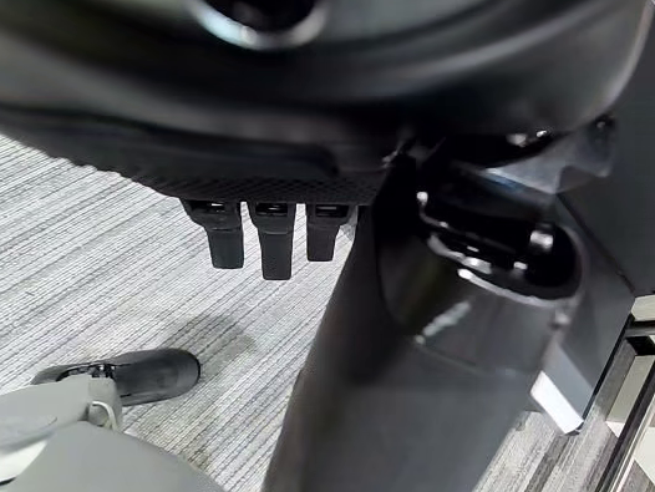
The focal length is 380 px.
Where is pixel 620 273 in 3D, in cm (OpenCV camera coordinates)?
(56.0, 5.2, 70.9)

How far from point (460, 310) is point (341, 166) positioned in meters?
0.04

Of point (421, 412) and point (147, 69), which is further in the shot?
point (421, 412)

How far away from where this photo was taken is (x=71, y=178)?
589mm

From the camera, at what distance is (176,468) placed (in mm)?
184

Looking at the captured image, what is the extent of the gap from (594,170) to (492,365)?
1.61 inches

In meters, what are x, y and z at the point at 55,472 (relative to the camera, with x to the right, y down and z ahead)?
(-0.132, 0.110, 0.183)

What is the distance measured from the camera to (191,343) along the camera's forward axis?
1.956 feet

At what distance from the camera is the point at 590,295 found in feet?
2.19

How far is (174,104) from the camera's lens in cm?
6.2

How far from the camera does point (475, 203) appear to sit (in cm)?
7.2

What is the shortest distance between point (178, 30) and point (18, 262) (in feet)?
2.13

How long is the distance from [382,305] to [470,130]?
3.5cm

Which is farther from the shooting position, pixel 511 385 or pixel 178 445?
pixel 178 445

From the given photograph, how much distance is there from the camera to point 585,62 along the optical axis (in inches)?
2.23

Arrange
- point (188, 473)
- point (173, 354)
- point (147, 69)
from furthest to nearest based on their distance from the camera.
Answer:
point (173, 354) > point (188, 473) > point (147, 69)

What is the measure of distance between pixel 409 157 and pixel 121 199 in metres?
0.64

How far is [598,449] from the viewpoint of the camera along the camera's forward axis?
80.7cm

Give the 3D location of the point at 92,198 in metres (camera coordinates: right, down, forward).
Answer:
(-0.364, -0.073, 0.592)

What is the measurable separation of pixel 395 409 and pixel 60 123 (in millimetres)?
82

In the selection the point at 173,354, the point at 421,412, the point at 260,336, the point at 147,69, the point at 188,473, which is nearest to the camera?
the point at 147,69

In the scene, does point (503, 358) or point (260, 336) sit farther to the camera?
point (260, 336)

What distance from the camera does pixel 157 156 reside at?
70mm
